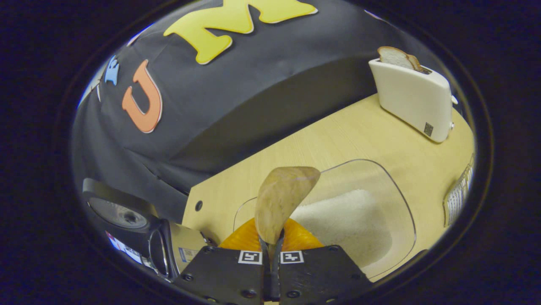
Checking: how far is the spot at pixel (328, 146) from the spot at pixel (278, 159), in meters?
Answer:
My estimate is 0.148 m.
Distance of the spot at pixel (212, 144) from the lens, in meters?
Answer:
Somewhere near 0.490 m.
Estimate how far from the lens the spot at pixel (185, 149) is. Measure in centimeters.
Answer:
Maybe 51.9 cm.
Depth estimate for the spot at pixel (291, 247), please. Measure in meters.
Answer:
That's 0.081 m.
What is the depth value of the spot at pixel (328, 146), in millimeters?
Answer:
316 mm or so.
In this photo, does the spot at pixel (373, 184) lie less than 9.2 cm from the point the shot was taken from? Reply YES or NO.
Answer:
NO
